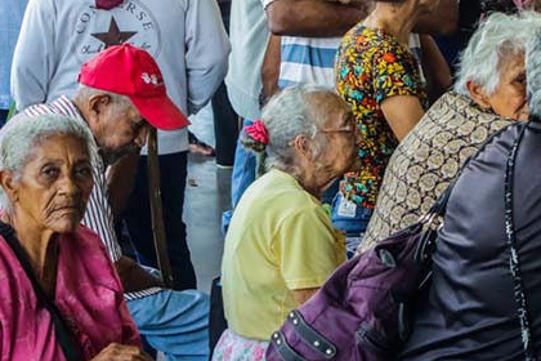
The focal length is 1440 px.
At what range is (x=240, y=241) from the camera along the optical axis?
375 centimetres

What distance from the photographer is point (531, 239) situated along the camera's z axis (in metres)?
2.65

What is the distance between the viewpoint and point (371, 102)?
4129 mm

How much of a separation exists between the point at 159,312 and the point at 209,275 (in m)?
1.93

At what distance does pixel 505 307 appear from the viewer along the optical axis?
272 cm

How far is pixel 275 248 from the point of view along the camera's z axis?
3.73m

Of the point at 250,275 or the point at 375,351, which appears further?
the point at 250,275

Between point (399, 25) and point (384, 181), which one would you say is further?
point (399, 25)

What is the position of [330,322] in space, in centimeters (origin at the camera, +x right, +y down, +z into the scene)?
(12, 29, 298)

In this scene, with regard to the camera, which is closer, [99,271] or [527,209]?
[527,209]

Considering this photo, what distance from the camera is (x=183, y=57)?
505cm

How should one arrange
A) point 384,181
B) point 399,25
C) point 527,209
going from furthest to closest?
point 399,25 → point 384,181 → point 527,209

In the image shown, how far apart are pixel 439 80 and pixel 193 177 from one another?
2.92m

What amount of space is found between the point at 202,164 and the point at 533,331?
17.7 feet

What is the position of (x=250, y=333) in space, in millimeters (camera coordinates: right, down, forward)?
(-51, 395, 3773)

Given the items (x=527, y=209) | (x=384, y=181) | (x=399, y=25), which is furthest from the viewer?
(x=399, y=25)

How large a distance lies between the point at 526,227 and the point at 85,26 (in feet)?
8.30

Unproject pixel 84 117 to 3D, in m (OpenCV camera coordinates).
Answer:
(-0.53, -0.18, 4.14)

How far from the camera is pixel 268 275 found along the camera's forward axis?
373 centimetres

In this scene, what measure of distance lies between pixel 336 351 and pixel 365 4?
6.53ft

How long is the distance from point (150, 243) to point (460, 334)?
2.55 metres

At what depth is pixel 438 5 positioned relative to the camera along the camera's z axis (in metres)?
4.78

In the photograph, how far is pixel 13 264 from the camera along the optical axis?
10.8 feet
